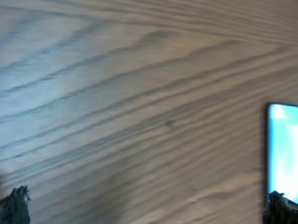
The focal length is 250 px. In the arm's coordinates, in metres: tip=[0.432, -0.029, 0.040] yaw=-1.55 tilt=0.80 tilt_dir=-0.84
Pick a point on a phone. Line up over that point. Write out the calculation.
Phone: pixel (286, 145)
Spot straight below the gripper: (88, 182)
Error right in the picture ≈ 0.219 m
Error up in the picture ≈ 0.012 m
Picture right, in the arm's axes = (cos(yaw), sin(yaw)) = (cos(-1.55), sin(-1.55)) = (0.021, -1.000)
Picture up, in the arm's axes = (-sin(yaw), cos(yaw)) = (1.000, 0.021)
Move = error right * picture right + error up * picture up = 0.219 * (0.021, -1.000) + 0.012 * (1.000, 0.021) = (0.017, -0.219) m
Goal = tip + move = (0.432, -0.029) + (0.017, -0.219) = (0.449, -0.248) m
Distance to move = sqrt(0.017^2 + (-0.219)^2) = 0.220 m
Already lined up (within 0.02 m)? 0.220 >= 0.02, so no
